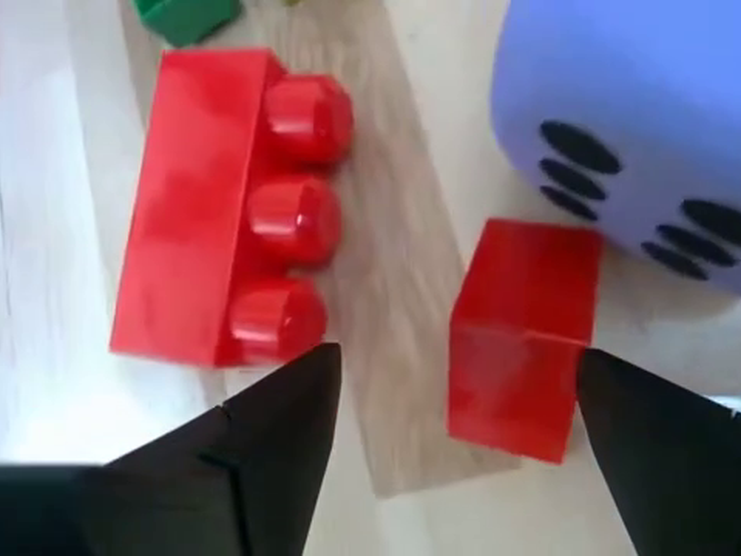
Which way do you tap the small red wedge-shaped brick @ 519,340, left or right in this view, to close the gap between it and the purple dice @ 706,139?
Right.

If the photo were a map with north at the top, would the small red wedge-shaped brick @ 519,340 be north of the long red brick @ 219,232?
No.

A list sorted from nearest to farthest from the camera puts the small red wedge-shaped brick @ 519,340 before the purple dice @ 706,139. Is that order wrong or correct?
Wrong.

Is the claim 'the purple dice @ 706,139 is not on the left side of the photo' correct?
Yes.

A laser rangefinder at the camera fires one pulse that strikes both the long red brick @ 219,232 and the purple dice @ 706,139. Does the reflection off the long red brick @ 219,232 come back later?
Yes.

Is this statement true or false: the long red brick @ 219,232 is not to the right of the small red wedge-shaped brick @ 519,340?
True.

